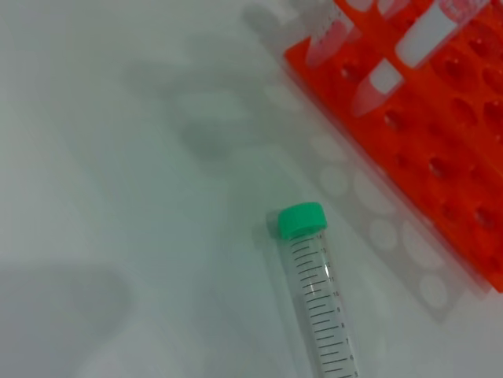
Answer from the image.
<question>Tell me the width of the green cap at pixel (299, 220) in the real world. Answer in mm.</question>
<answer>13 mm</answer>
